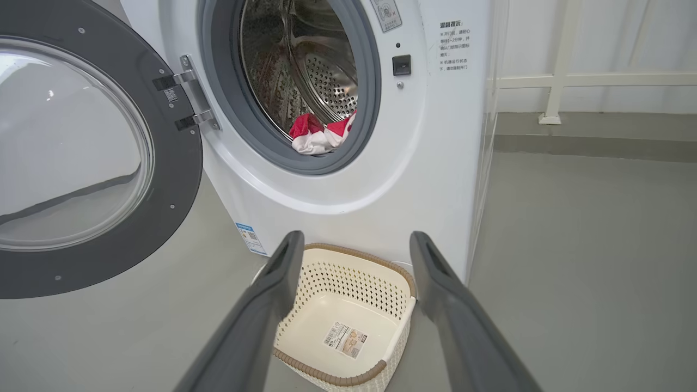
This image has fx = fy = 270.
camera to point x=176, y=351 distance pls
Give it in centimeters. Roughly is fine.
It's 61 centimeters away.
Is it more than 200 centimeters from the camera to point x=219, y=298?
no
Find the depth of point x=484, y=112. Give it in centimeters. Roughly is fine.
The camera is 30 centimeters from point x=484, y=112.
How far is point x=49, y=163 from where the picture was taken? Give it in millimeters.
Maybe 390 millimeters.
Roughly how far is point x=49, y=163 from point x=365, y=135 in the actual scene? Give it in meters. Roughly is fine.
Somewhere around 0.49 meters.
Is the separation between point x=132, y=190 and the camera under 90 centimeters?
yes
